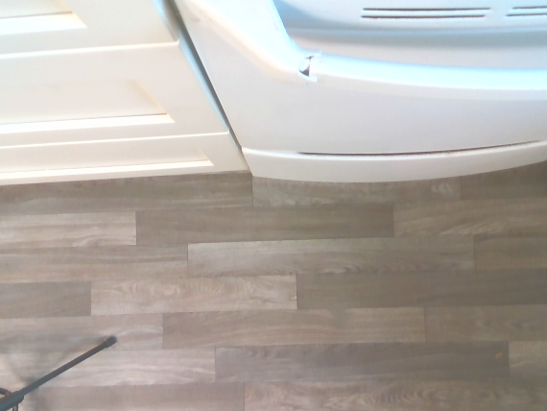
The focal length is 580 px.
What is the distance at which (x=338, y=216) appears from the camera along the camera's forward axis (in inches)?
48.70

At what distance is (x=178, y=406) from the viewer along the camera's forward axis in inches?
48.44

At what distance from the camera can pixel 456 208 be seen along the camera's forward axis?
1.229m

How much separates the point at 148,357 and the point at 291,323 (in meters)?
0.311

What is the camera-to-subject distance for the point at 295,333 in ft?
4.030

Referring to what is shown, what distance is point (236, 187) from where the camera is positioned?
49.23 inches

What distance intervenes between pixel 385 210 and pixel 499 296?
28.9 cm

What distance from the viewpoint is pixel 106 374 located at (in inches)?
48.86

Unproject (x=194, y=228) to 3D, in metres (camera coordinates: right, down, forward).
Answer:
(-0.170, 0.049, 1.249)

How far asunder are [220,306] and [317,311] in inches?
8.08

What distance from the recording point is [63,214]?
1265mm

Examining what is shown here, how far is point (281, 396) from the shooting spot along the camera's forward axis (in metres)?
1.222

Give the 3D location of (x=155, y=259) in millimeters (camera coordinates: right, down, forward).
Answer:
(-252, 116, 1249)

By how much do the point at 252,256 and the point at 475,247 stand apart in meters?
0.465
